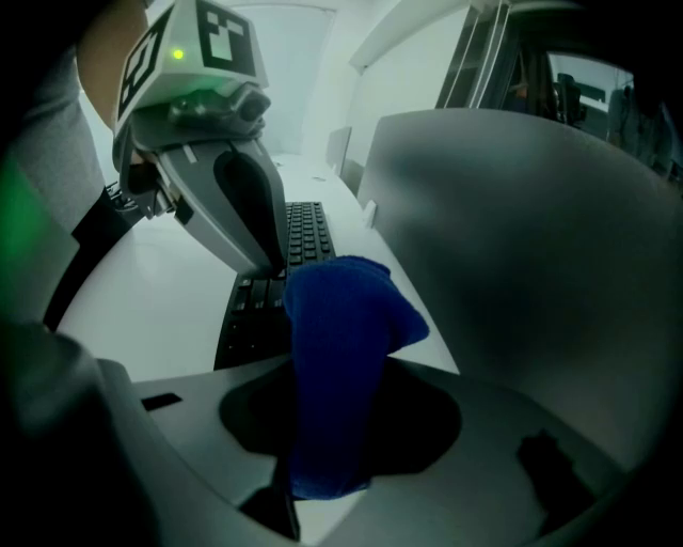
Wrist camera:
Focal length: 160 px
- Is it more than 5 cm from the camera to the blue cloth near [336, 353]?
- yes
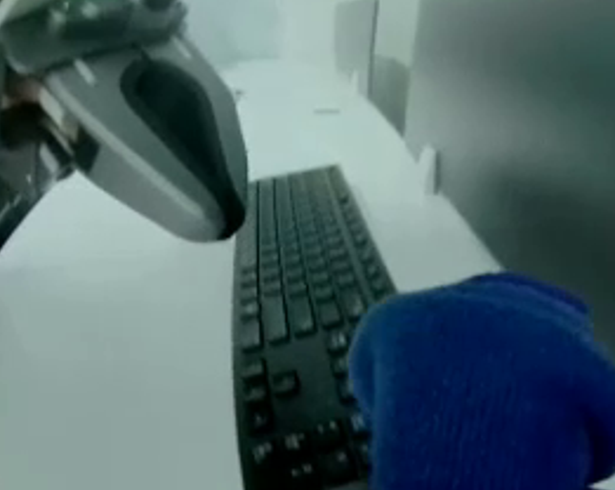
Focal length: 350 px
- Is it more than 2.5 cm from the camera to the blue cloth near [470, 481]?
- yes
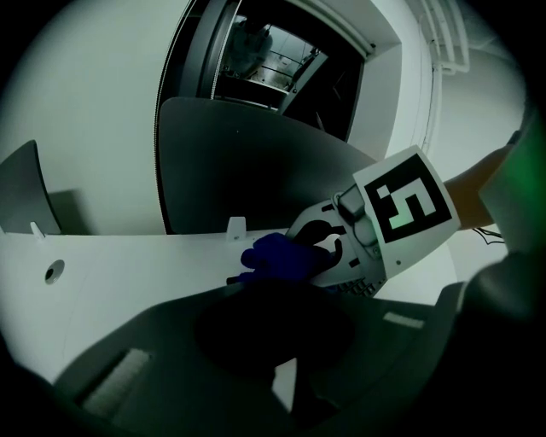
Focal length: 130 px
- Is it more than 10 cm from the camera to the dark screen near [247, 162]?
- yes
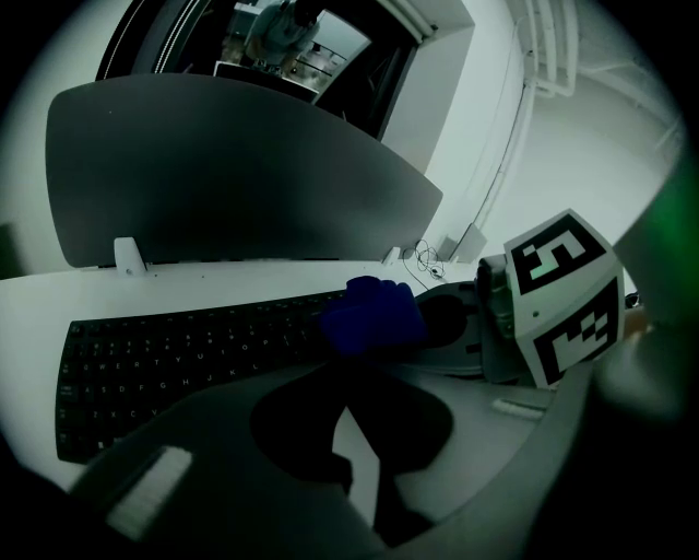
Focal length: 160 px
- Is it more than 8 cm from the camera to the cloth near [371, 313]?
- yes
